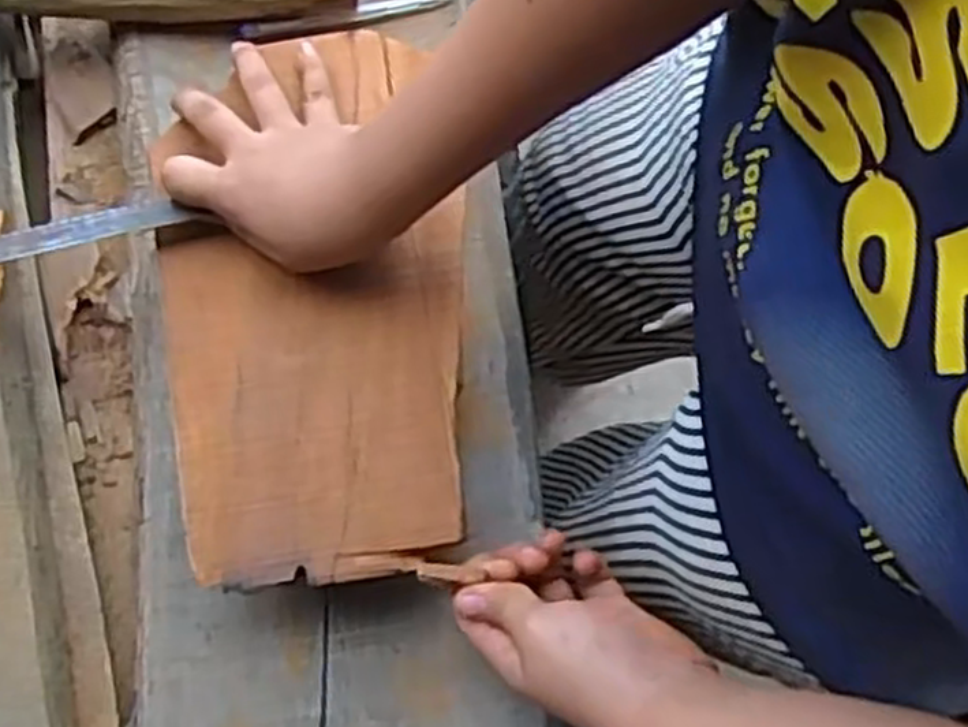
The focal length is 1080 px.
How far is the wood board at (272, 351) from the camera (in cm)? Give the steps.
Edges: (317, 37), (317, 584)
Actual size: about 28.6 cm
Size in pixels = 584 - 37 = 547 px
Depth = focal length * actual size / size in pixels = 1080 * 28.6 / 547 = 56.5 cm
